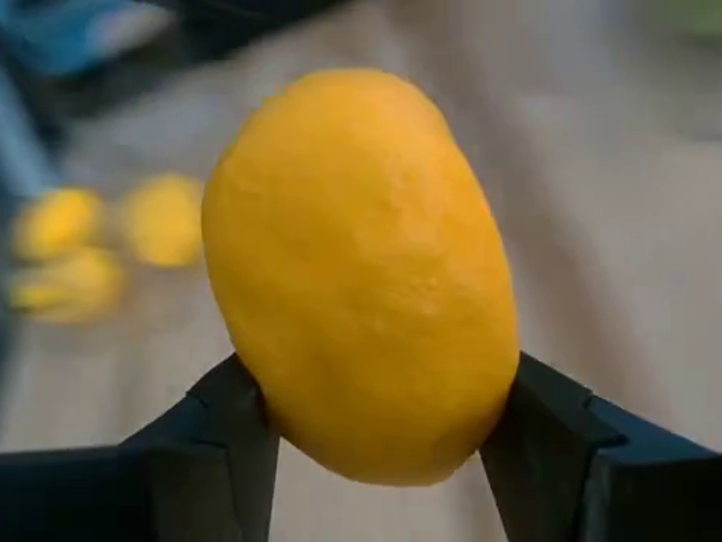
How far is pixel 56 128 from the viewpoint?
1.539 ft

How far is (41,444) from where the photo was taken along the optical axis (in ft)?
1.032

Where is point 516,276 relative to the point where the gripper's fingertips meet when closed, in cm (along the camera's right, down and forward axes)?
(7.4, -1.6, 14.8)

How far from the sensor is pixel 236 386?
7.8 cm

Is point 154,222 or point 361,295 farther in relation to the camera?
point 154,222

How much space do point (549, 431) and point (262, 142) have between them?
61 millimetres

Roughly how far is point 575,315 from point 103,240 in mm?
333

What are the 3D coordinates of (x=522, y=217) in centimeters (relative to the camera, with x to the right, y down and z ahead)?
(8.8, -2.9, 27.1)

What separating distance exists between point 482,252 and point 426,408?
2.6 centimetres

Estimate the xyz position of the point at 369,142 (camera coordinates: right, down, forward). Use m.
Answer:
(0.001, -0.019, 0.072)

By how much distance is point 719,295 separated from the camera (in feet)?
0.728

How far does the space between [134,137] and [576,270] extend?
38.3cm

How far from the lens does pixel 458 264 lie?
7.4 cm

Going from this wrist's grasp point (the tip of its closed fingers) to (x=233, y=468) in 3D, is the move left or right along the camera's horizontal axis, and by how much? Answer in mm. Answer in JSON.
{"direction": "left", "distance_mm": 23}

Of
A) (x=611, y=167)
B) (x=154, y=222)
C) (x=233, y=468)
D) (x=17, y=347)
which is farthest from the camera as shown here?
(x=17, y=347)

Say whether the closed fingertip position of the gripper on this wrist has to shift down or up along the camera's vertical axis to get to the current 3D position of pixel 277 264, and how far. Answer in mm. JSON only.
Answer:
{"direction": "up", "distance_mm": 20}

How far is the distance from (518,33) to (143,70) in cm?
34.6

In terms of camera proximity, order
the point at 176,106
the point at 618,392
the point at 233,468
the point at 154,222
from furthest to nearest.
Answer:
1. the point at 176,106
2. the point at 154,222
3. the point at 618,392
4. the point at 233,468

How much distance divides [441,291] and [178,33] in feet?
1.543

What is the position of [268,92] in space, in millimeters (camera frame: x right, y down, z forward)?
(-76, -145, 396)

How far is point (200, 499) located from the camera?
51mm

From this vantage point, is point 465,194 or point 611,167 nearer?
point 465,194

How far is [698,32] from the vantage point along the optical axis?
0.259 metres

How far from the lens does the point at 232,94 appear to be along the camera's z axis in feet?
1.355

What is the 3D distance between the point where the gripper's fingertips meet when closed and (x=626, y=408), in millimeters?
156

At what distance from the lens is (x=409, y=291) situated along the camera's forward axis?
73 millimetres

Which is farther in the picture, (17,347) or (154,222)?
(17,347)
